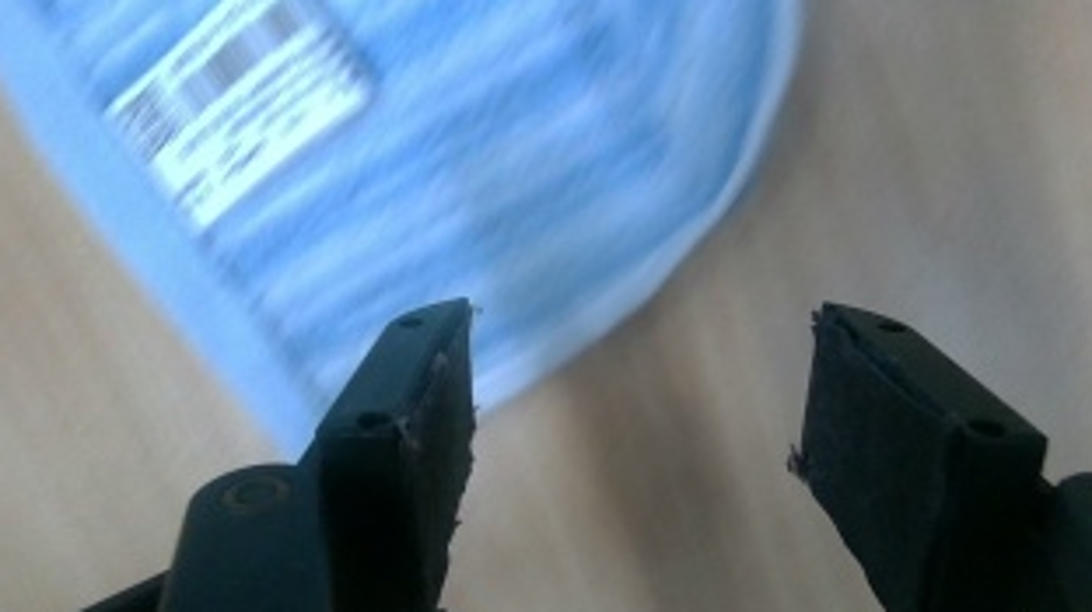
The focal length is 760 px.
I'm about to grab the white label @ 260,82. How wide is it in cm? about 2.7cm
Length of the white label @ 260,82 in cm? about 4.2cm
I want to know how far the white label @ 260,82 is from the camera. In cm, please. about 13.6cm
